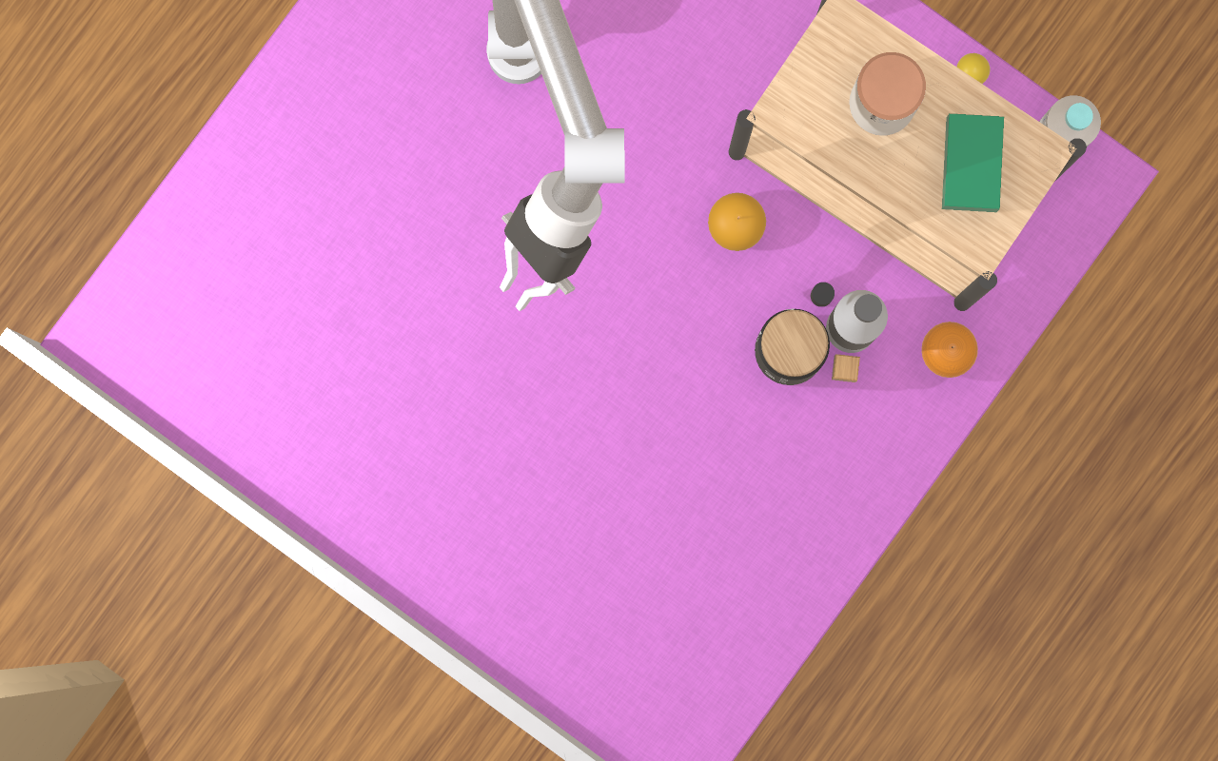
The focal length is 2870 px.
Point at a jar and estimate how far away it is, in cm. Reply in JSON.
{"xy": [792, 346], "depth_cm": 330.4}
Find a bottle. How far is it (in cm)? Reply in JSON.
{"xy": [856, 321], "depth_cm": 321.5}
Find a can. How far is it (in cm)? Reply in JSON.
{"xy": [887, 93], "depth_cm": 308.3}
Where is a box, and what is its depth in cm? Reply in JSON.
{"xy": [972, 163], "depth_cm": 315.9}
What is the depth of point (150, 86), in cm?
404.8
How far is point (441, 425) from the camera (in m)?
3.400
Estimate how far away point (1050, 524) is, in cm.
399.9
